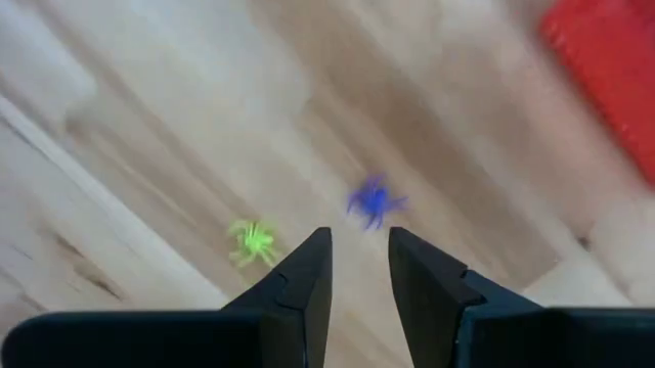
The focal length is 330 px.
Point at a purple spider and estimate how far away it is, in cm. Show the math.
Position in the image: (374, 200)
Edge pixels: (359, 187), (386, 213)
Apparent size = sqrt((386 - 359)**2 + (213 - 187)**2) = 37 px
Actual size ~ 2.2 cm
Depth = focal length * actual size / apparent size = 330 * 2.2 / 37 = 19.6 cm
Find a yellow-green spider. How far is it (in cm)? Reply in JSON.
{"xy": [251, 242], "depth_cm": 19.8}
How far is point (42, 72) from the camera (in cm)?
18.1
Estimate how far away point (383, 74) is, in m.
0.18
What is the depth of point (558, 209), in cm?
19.0
